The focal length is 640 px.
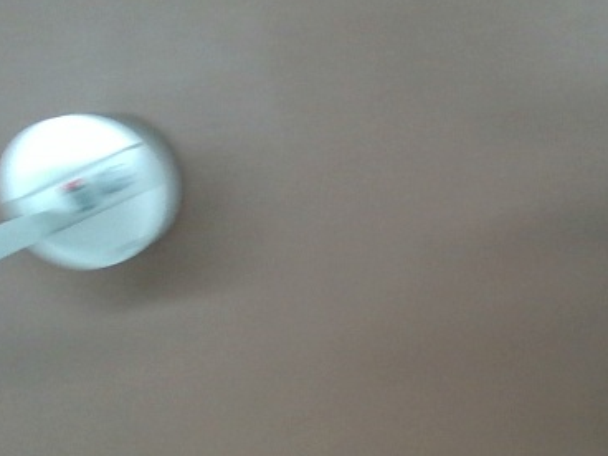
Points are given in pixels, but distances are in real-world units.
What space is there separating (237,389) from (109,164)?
219mm

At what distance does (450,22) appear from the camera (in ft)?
1.605

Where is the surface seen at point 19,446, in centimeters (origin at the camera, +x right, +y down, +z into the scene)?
(-26.1, 20.3, 61.4)

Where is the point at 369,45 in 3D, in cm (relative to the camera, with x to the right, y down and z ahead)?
(5.1, -13.9, 50.0)

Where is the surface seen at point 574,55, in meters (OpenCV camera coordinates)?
(0.209, -0.134, 0.482)

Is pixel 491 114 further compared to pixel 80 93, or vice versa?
pixel 80 93

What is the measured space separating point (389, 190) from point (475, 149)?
0.251 feet

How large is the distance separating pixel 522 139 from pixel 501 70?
2.23 inches

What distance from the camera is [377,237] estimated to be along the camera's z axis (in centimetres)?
53.1

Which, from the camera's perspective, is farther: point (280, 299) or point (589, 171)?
point (280, 299)

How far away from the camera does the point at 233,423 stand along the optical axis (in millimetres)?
584

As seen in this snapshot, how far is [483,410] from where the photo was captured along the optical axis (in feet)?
1.815

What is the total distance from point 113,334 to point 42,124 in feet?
0.604

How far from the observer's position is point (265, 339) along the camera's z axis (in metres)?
0.562

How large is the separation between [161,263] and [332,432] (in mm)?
213

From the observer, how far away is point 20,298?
580mm

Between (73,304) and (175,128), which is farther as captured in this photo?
(73,304)

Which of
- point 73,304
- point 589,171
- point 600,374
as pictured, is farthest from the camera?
point 73,304

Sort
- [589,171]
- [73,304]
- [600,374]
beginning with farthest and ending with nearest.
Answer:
[73,304] → [600,374] → [589,171]

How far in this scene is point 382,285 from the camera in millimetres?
540

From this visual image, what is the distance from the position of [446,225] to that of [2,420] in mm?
438

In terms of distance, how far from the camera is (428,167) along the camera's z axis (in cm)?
51.4

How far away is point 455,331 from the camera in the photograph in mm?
541
